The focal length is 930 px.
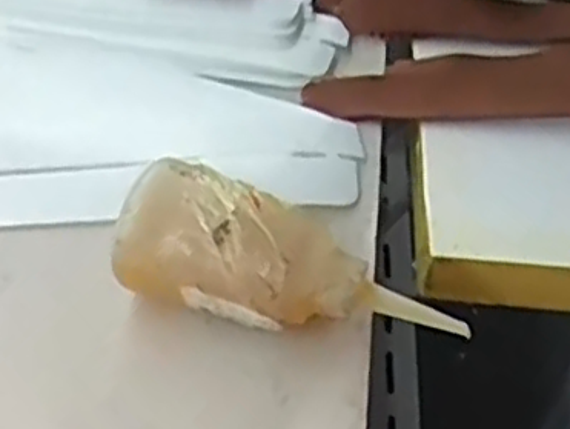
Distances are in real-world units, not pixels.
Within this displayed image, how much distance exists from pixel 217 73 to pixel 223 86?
0.016 metres

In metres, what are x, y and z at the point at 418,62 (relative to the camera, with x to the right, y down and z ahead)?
(0.085, -0.096, 0.595)

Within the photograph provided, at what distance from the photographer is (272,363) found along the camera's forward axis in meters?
0.423

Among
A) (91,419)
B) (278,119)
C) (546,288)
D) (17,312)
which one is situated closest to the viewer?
(91,419)

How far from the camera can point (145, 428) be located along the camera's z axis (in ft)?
1.320

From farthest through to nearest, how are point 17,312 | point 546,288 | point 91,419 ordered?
point 546,288, point 17,312, point 91,419

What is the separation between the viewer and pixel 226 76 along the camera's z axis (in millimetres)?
570

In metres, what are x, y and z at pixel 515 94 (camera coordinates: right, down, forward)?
(0.141, -0.073, 0.570)

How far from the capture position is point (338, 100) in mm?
559

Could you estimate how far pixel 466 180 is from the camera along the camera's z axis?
1.746 ft

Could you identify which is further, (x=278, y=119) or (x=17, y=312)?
(x=278, y=119)

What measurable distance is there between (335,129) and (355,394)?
0.180 metres

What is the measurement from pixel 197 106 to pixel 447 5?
185 mm

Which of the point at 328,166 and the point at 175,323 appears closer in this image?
the point at 175,323

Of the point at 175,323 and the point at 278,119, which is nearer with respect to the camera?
the point at 175,323

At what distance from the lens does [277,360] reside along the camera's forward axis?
1.390 feet

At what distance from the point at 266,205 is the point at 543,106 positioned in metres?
0.224

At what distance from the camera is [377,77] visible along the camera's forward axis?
582 mm

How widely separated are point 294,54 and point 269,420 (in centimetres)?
26.9

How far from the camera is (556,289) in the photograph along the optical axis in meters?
0.496

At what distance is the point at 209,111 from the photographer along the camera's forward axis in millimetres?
545

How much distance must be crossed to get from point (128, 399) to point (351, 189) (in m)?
0.176

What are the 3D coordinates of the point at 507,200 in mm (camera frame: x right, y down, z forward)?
(127, -8, 528)
